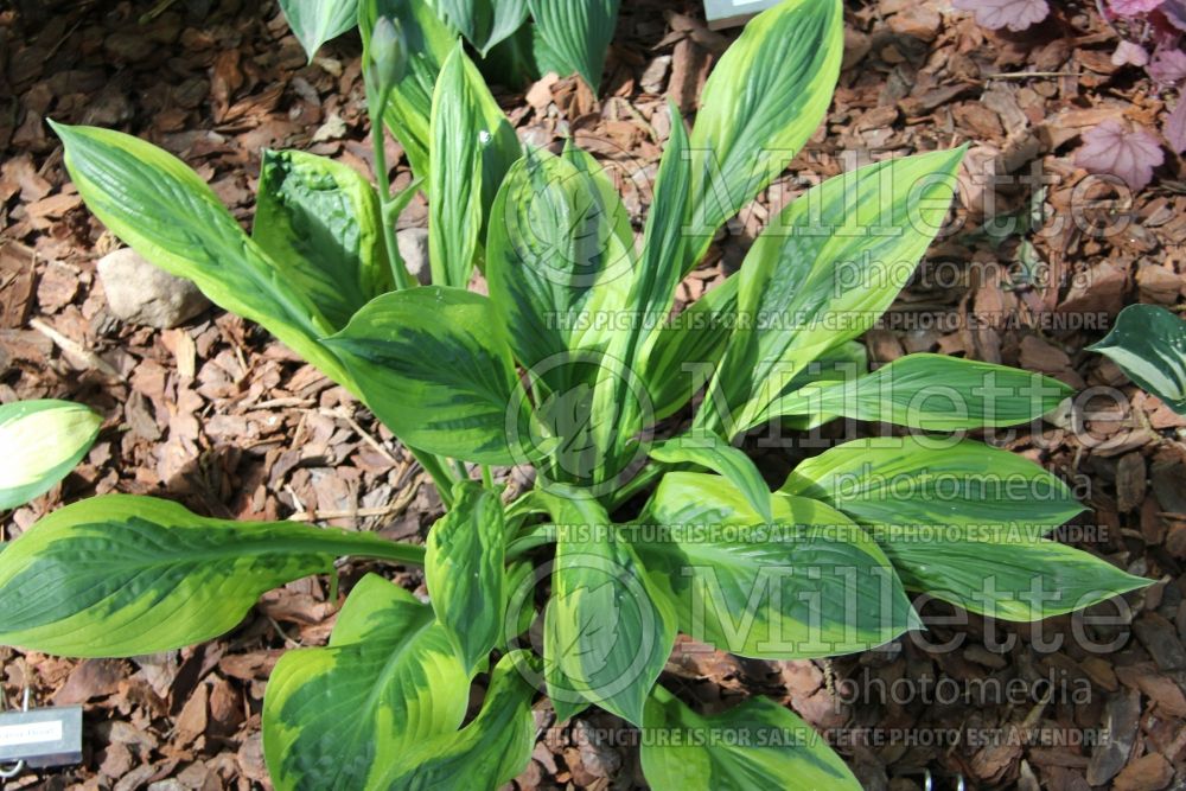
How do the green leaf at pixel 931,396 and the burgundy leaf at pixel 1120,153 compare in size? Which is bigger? the green leaf
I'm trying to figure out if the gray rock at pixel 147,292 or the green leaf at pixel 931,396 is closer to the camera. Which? the green leaf
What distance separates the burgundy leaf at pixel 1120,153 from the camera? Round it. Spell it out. one hundred one centimetres
